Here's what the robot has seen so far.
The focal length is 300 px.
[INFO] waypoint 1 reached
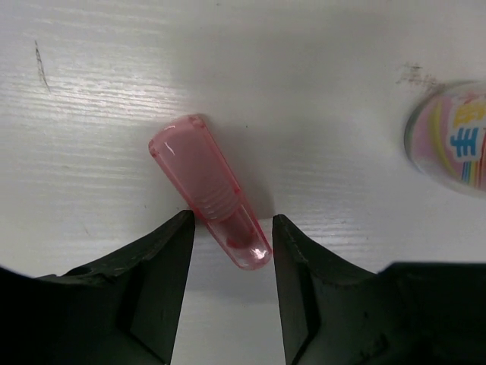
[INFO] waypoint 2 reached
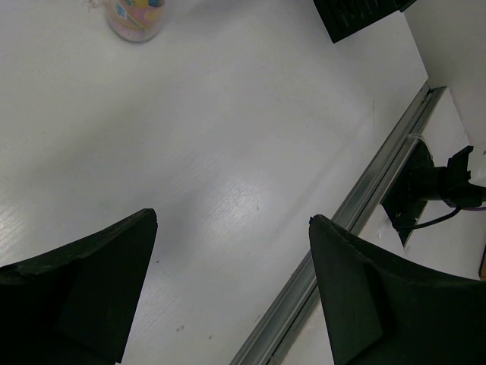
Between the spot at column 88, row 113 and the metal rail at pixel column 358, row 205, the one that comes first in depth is the spot at column 88, row 113.
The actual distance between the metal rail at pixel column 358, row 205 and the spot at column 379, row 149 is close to 12.4 cm.
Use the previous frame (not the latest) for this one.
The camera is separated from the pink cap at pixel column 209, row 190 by 13.9 cm.
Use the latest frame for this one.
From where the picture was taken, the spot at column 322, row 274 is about 12.3 cm away.
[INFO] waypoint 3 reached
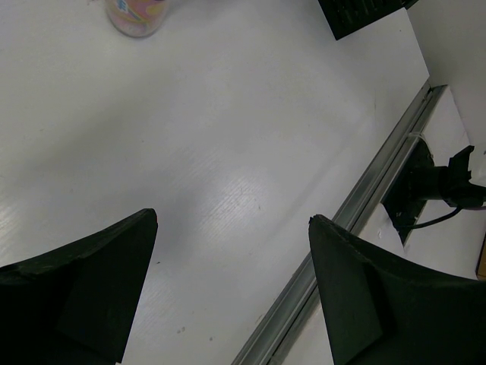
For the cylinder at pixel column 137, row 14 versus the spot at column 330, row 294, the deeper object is the cylinder at pixel column 137, row 14.
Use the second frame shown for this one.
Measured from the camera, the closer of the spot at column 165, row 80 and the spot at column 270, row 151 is the spot at column 165, row 80.
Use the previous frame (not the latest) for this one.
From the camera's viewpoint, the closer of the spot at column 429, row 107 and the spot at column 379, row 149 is the spot at column 379, row 149.
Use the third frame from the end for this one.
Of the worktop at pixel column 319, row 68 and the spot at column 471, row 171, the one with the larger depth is the worktop at pixel column 319, row 68.
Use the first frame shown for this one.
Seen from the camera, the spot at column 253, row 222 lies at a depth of 15.2 cm.
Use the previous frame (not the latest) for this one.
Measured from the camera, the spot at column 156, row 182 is 31.0 cm away.
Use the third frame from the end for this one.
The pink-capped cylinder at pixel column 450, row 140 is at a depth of 12.2 cm.
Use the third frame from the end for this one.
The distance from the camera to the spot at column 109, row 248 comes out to 15.2 cm.
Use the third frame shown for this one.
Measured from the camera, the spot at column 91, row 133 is 27.0 cm away.
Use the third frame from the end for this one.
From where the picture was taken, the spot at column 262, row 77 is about 13.5 cm away.
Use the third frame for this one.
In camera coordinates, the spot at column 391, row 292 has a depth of 6.5 cm.
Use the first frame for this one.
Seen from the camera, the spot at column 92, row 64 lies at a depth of 12.5 cm.
